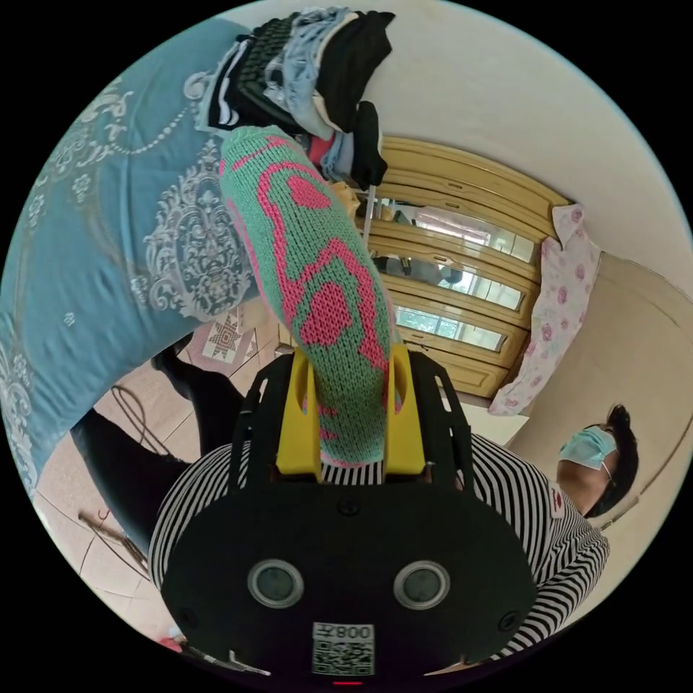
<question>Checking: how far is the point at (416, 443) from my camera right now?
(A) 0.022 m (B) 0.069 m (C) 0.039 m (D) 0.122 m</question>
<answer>(B)</answer>
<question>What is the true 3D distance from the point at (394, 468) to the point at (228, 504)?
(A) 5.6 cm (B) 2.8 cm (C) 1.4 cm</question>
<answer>(A)</answer>
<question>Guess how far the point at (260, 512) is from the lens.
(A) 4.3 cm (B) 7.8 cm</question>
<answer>(A)</answer>
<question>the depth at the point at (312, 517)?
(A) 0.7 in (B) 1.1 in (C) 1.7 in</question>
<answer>(C)</answer>
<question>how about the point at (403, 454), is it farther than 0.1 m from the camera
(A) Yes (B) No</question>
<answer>(B)</answer>
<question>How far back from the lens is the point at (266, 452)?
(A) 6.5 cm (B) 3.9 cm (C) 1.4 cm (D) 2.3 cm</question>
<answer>(A)</answer>
